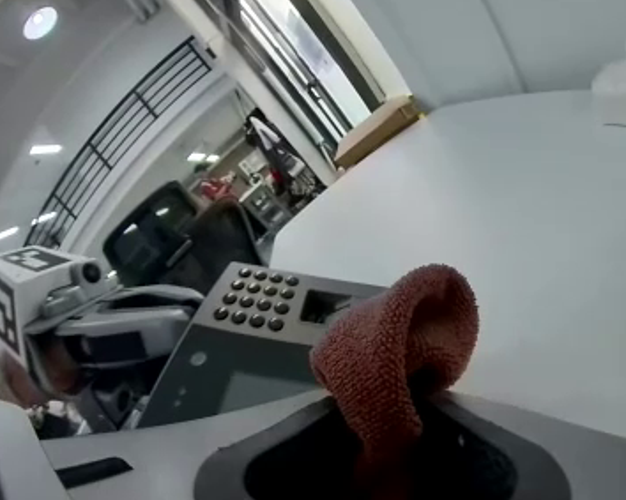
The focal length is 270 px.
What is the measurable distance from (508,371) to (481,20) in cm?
61.4

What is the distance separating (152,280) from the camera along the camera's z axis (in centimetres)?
72.5

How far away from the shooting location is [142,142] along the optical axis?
4072mm

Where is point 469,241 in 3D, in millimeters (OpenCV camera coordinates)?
(141, -9, 215)

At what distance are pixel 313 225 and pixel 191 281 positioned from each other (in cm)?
46.8

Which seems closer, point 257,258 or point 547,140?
point 547,140

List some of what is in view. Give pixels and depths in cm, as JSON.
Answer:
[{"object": "cloth", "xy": [396, 334], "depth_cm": 6.9}]

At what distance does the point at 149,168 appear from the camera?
4202mm

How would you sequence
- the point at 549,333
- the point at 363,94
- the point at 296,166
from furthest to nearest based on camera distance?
the point at 296,166 > the point at 363,94 > the point at 549,333

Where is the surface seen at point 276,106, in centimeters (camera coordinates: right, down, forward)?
(-56.1, -196.8, 355.0)

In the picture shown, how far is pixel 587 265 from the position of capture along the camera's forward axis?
0.368ft

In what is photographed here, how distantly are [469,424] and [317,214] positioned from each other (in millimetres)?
583

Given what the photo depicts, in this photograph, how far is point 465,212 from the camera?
0.247m

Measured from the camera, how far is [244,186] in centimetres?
405.0

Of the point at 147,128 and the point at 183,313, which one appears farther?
the point at 147,128

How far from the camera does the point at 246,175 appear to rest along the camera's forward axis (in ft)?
13.235

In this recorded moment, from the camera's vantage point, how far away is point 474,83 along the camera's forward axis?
494 millimetres

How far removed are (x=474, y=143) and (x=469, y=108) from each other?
0.240 meters
